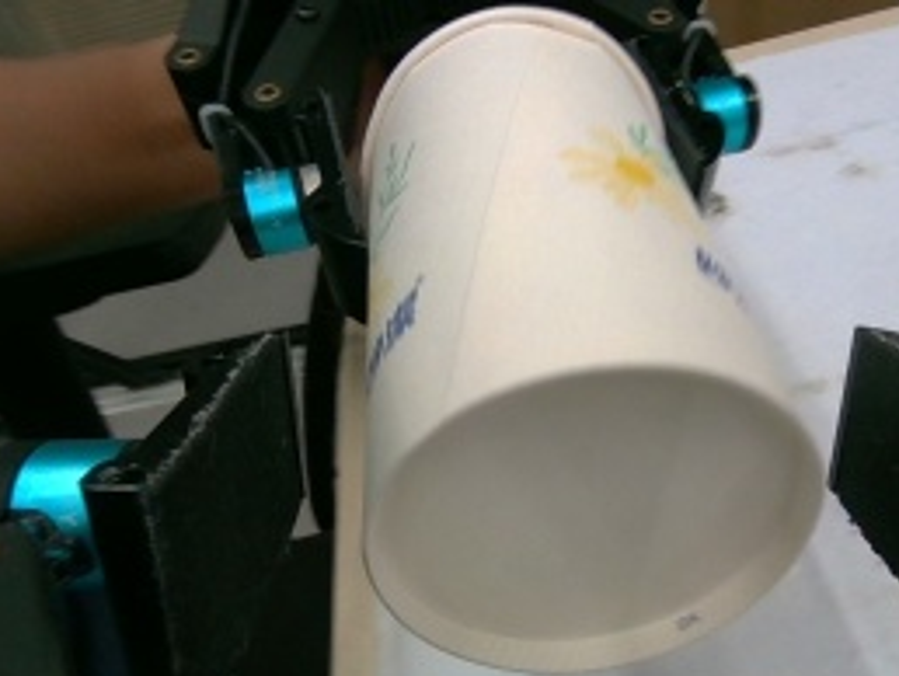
the paper cup_width (cm) = 4
camera range to the paper cup (cm) = 8
